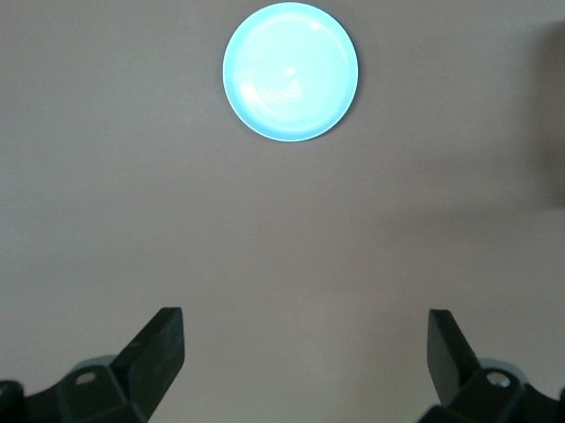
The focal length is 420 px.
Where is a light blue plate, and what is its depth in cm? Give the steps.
Location: (291, 70)
Endpoints: (290, 2), (290, 140)
Size in pixels = 140 - 2 = 138 px
Physical size ≈ 18.6 cm
Distance = focal length · physical size / size in pixels = 420 · 18.6 / 138 = 56.6 cm
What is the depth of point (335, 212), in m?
0.605
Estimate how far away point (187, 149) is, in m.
0.603
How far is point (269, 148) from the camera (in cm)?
59.7
